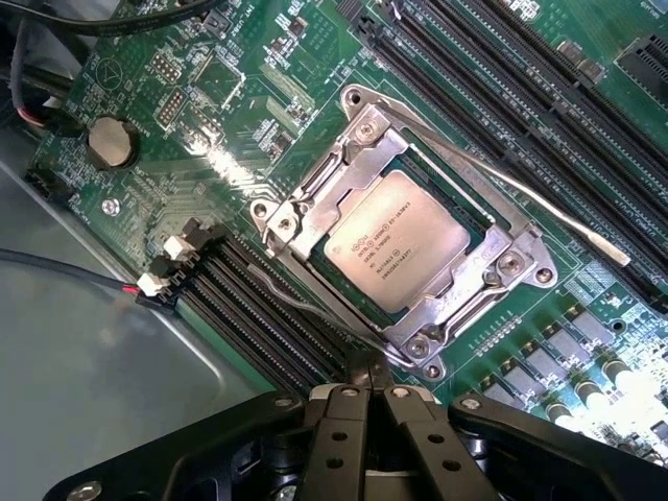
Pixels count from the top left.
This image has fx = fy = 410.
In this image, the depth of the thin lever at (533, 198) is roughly 14.0 centimeters.
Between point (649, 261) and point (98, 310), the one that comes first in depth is point (649, 261).
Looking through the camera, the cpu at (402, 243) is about 14.9 centimeters away.
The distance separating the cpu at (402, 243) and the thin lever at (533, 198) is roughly 4.7 centimeters.
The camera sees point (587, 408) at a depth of 15.2 centimeters.
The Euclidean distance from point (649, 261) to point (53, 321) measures 20.5 centimeters.
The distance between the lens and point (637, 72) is 12.8 centimeters.
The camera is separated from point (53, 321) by 14.2 centimeters.
